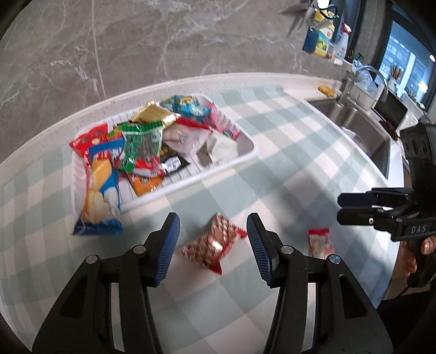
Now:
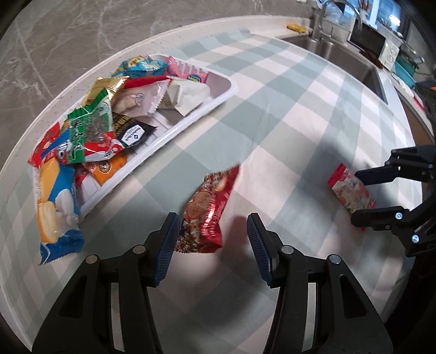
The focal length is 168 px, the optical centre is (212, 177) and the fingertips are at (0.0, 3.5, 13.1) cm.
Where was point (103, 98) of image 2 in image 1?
[157, 127]
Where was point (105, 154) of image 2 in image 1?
[150, 172]
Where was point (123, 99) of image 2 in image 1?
[169, 130]
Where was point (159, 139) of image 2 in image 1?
[191, 175]
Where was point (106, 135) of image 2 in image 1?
[154, 158]
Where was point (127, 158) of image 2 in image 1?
[163, 179]
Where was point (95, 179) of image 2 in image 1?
[132, 185]
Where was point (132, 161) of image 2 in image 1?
[167, 184]
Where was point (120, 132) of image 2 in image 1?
[163, 159]
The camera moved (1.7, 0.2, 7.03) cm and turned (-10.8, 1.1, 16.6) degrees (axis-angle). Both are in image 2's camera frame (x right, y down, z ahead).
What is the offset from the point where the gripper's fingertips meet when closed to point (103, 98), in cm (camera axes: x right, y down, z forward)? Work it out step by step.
In image 1: (157, 127)
Lens distortion: too large to triangulate
Depth ≈ 15.4 cm
Right of the camera ≈ -13.1 cm
Down from the camera ≈ -9.5 cm
Offset = (right, down, depth) − fingertips = (-13.1, -9.5, 15.4) − (0.0, 3.5, 13.1) = (-13.1, -13.0, 2.3) cm
Between the fingers? no
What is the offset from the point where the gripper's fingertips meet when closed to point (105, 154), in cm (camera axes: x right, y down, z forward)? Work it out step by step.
In image 1: (150, 172)
Lens distortion: too large to triangulate
Depth ≈ 15.0 cm
Right of the camera ≈ -11.2 cm
Down from the camera ≈ -2.4 cm
Offset = (right, down, depth) − fingertips = (-11.2, -2.4, 15.0) − (0.0, 3.5, 13.1) = (-11.2, -5.9, 1.9) cm
Between the fingers? no
